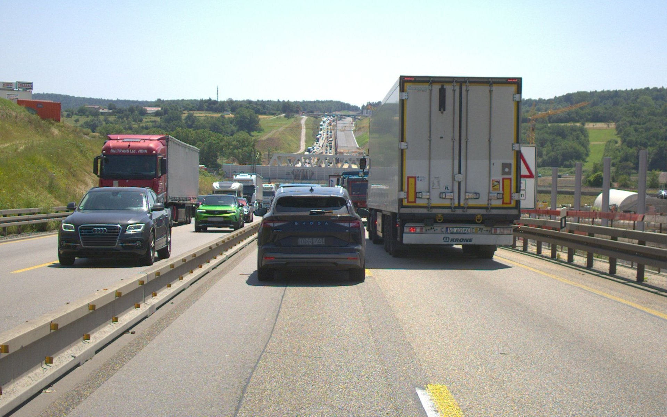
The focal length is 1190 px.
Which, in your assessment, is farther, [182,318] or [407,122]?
[407,122]

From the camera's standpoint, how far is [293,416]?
7.99m

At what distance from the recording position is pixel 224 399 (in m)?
8.77

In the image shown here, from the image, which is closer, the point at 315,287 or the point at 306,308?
the point at 306,308

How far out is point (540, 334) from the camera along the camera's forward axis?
42.2 feet

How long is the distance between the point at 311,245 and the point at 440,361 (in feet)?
27.5

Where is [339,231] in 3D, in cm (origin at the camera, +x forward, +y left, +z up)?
(1888, -13, -43)

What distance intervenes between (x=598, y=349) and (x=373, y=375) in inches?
119

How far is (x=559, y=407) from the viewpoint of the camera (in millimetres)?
8574

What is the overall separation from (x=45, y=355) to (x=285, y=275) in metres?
10.1

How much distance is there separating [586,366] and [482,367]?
949mm

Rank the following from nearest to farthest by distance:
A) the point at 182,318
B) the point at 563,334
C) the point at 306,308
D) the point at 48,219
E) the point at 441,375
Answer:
1. the point at 441,375
2. the point at 563,334
3. the point at 182,318
4. the point at 306,308
5. the point at 48,219

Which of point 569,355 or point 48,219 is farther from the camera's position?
point 48,219

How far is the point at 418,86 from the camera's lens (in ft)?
80.5

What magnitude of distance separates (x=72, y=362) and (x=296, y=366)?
1915mm

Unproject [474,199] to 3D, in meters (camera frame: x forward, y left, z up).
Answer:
(24.80, -2.97, 0.09)

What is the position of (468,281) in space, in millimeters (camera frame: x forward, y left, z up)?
(20154, -2322, -1307)

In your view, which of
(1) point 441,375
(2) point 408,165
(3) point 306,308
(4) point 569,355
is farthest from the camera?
(2) point 408,165

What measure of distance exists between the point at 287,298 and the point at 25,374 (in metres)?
8.50

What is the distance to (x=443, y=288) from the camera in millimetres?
18804

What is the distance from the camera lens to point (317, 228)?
62.0ft

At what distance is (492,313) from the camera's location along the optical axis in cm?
1506

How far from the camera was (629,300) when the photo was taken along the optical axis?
1726 cm
